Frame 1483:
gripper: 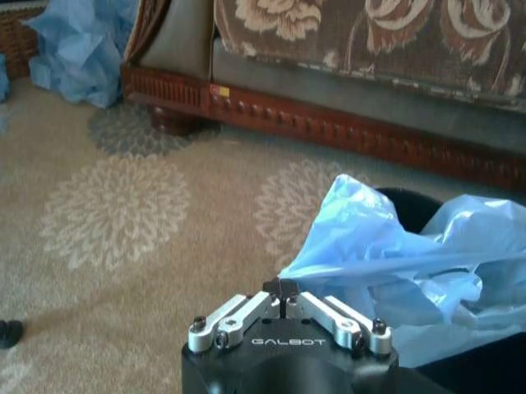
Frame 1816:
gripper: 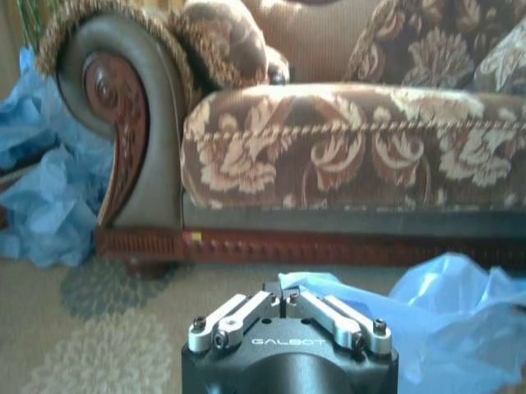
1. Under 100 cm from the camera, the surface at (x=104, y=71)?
Yes
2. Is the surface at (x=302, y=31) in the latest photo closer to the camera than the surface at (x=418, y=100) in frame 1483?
No
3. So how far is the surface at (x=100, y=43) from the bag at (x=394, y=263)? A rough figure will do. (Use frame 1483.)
Approx. 98 cm
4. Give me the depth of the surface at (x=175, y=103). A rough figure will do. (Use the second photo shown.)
Approx. 70 cm
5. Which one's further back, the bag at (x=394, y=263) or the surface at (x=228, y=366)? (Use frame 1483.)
The bag at (x=394, y=263)
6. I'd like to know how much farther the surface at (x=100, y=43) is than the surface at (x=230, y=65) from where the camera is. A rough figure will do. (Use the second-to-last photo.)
Approx. 11 cm
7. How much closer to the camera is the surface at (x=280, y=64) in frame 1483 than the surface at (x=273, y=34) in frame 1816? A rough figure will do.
68 cm
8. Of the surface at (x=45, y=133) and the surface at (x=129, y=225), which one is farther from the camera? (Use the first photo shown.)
The surface at (x=45, y=133)
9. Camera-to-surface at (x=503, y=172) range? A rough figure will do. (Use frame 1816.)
Approx. 68 cm
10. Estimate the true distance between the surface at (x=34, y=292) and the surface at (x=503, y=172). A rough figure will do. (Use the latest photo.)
Approx. 137 cm
